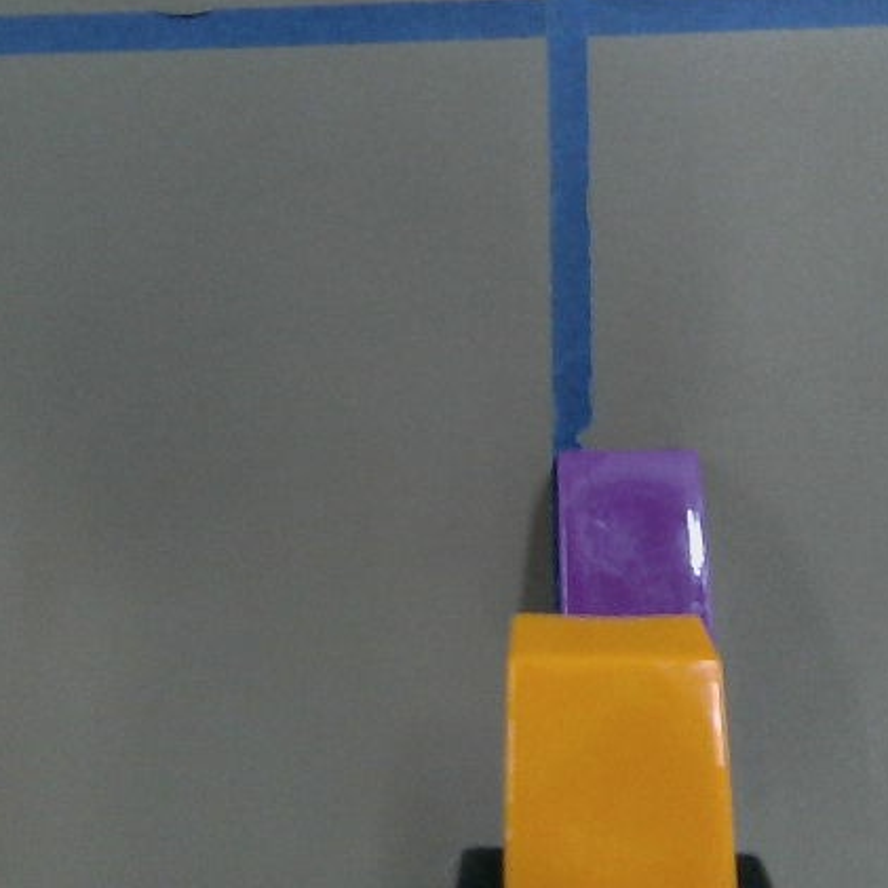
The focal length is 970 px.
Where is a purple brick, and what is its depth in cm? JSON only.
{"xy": [631, 530], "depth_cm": 20.5}
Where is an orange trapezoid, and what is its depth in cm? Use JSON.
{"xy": [612, 745], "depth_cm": 13.8}
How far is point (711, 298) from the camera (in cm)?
23.4
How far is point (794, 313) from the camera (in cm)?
23.3
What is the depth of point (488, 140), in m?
0.238
